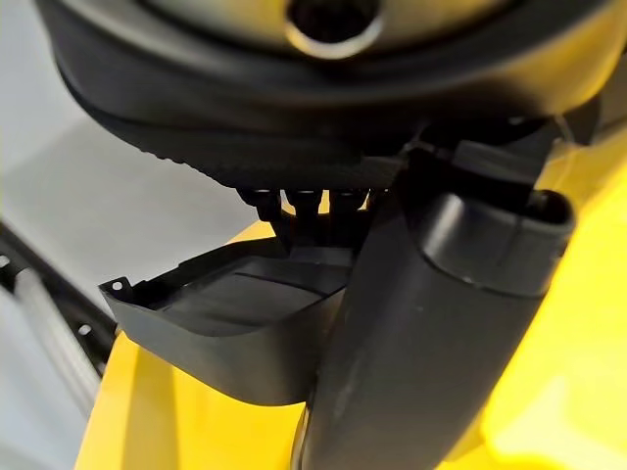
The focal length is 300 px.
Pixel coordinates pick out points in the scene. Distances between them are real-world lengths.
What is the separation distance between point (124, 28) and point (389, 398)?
7.7 cm

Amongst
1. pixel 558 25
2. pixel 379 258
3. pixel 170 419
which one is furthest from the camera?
pixel 170 419

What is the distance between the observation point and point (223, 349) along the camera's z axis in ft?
0.294

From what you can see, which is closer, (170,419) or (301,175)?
(301,175)

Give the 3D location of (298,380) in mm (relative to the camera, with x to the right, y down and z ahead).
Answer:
(-9, 40, 90)

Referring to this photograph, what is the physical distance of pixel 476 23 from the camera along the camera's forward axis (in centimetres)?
3.8

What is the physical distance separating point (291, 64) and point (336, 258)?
0.089 meters

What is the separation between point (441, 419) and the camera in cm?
6.4

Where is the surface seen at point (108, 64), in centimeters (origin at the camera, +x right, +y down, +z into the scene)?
(-3.4, -2.8, 4.5)

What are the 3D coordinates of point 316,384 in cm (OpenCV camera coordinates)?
(-0.3, 3.7, 8.0)

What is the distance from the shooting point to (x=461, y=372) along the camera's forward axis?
0.190 feet

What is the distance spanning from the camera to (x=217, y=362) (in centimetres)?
9.4

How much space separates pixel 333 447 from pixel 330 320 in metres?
0.031

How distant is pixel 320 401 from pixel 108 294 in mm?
123

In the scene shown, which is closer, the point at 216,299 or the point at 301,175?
the point at 301,175

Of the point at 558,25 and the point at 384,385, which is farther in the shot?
the point at 384,385

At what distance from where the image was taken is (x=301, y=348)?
0.285 ft

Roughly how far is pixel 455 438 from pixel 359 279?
4.2 cm

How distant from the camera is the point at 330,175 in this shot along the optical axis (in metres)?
0.067

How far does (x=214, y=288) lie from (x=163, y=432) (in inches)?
3.16

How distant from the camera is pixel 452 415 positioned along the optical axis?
6.3 centimetres

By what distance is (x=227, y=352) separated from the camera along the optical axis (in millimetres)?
89

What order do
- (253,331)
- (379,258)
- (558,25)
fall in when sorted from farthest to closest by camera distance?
(253,331)
(379,258)
(558,25)
